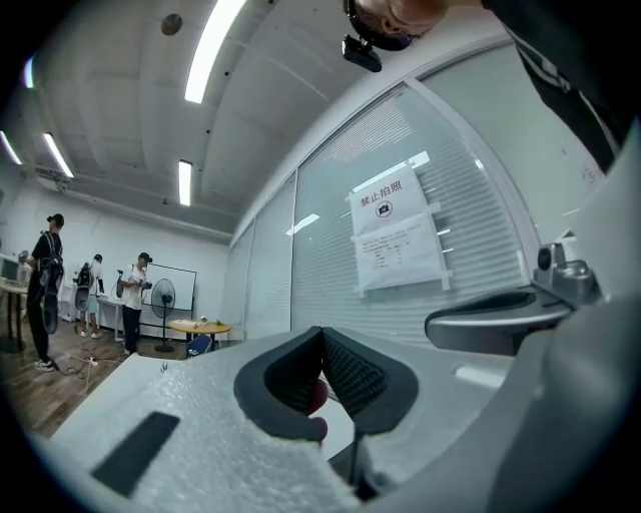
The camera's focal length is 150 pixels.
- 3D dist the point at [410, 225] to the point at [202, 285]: 4.18 metres
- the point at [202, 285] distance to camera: 3.08 metres
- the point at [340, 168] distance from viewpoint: 0.86 metres
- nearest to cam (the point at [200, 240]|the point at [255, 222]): the point at [255, 222]
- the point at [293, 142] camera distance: 1.64 metres
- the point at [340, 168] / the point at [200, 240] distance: 4.04 metres
